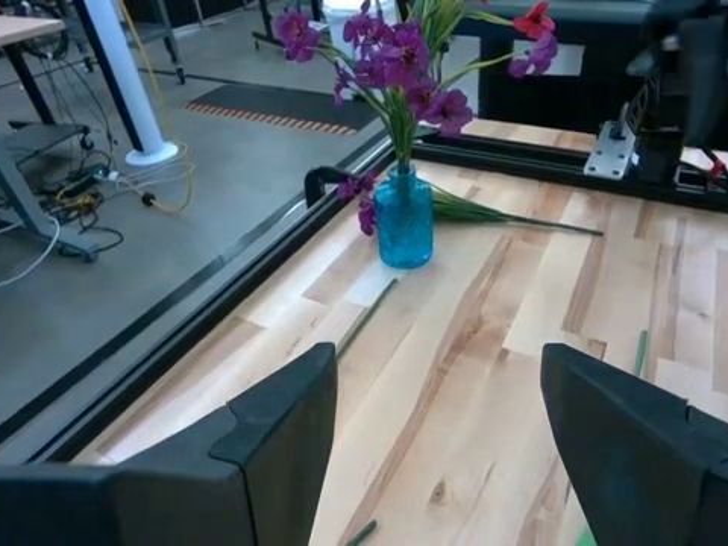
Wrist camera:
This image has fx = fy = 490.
Prompt: Distance of the spot at x=200, y=278 relative to the spot at x=91, y=273 in feet?
Response: about 1.6 ft

Prompt: From where this photo was taken, how far away is the spot at x=32, y=175 in feet?
Response: about 9.4 ft

Prompt: What's the 3D distance the spot at x=616, y=464 to the spot at x=132, y=222 in feet?
Response: about 8.6 ft

Prompt: Nearer to camera: the spot at x=496, y=429, or the spot at x=616, y=464?
Response: the spot at x=616, y=464

Prompt: Measure the spot at x=707, y=210 to the spot at x=496, y=429, straight line. Answer in feet.
Response: about 1.4 ft

Prompt: the depth at the spot at x=707, y=210 in feet?
Response: about 1.9 ft

Prompt: Is the spot at x=200, y=278 nearer to the camera than the spot at x=132, y=222, or the other way round?
Response: the spot at x=200, y=278

